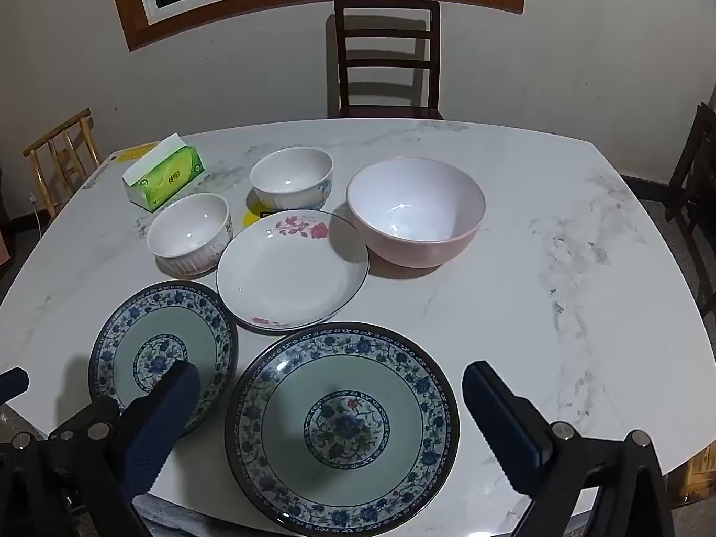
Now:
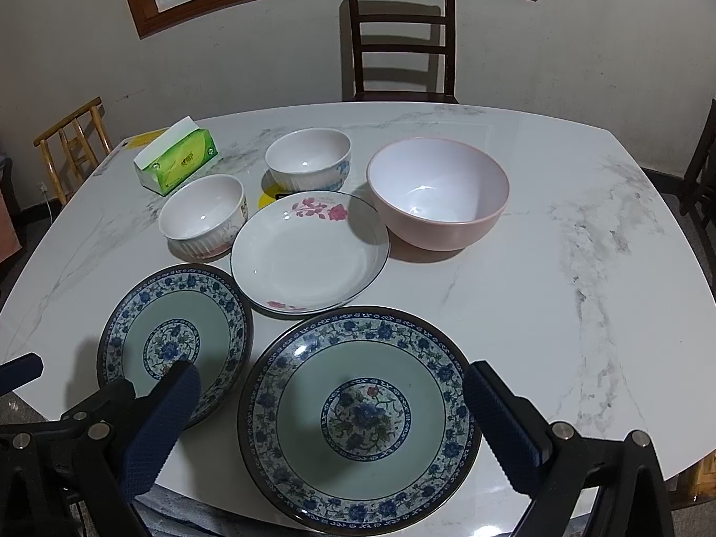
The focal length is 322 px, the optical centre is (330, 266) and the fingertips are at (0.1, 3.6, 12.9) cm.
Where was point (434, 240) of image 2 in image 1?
[412, 258]
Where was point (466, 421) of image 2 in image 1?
[443, 430]
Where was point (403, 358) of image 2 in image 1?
[381, 371]
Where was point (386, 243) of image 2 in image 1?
[365, 261]
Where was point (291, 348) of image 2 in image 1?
[275, 362]
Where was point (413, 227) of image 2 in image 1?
[391, 246]
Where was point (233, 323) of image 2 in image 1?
[219, 339]
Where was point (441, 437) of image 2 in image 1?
[419, 446]
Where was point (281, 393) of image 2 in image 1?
[266, 405]
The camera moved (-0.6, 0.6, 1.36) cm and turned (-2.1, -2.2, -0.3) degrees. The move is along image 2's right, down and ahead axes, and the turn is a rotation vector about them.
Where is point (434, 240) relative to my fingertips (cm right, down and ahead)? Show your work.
Match in image 1: (412, 258)
Lens distortion: too large to triangulate
Depth by eye ≈ 28.6 cm
Right of the camera ≈ 9.6 cm
Down from the camera ≈ -2.4 cm
From the fingertips = (right, down, depth) − fingertips = (9.6, -2.4, 28.6) − (0.1, 3.6, 12.9) = (9.5, -6.0, 15.7) cm
Between the fingers? no
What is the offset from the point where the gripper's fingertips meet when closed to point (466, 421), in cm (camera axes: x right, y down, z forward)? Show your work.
Match in image 1: (443, 430)
Lens distortion: too large to triangulate
Depth by eye ≈ 21.7 cm
Right of the camera ≈ 10.8 cm
Down from the camera ≈ 12.2 cm
From the fingertips = (right, down, depth) − fingertips = (10.8, 12.2, 21.7) − (0.1, 3.6, 12.9) = (10.7, 8.6, 8.8) cm
Between the fingers? no
